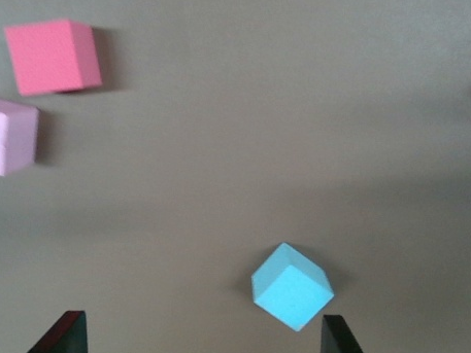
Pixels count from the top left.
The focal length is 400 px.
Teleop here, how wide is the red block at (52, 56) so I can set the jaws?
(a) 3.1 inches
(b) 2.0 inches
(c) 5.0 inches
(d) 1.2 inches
(a)

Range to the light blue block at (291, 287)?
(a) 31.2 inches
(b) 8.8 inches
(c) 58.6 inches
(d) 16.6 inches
(d)

